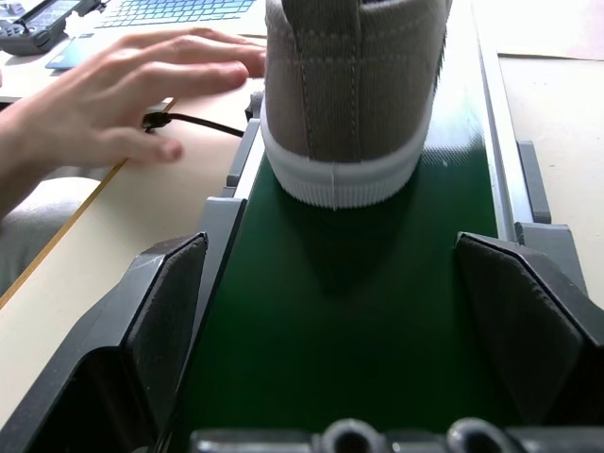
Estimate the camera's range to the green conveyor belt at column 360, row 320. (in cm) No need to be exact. 10 centimetres
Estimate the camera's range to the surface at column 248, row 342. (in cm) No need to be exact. 10 centimetres
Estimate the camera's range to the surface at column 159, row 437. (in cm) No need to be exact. 7 centimetres
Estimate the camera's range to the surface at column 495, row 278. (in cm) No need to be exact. 8 centimetres
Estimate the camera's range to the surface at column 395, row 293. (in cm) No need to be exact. 10 centimetres
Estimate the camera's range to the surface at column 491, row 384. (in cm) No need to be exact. 8 centimetres
